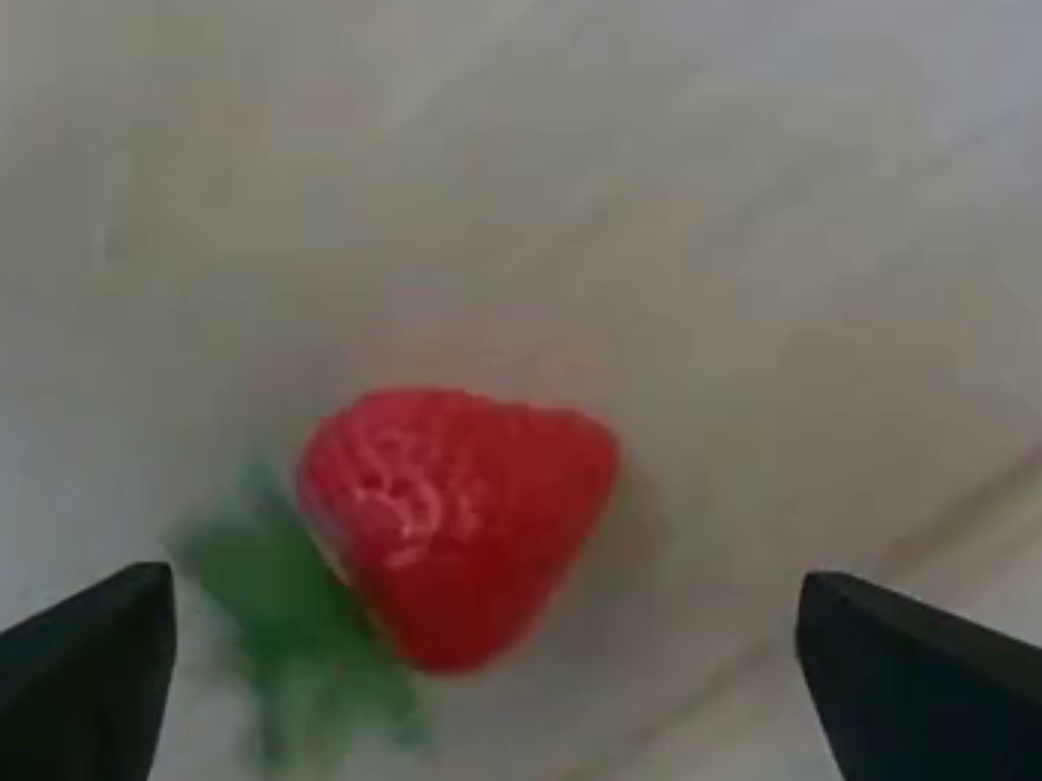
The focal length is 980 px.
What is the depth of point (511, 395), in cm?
11.5
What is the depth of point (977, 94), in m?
0.102
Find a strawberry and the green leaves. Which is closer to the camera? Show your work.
Strawberry: at (448, 518), depth ≈ 9.8 cm
Green leaves: at (289, 611), depth ≈ 12.6 cm
Comparison: 9.8 < 12.6
Closer to the camera: strawberry
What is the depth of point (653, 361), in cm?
11.3
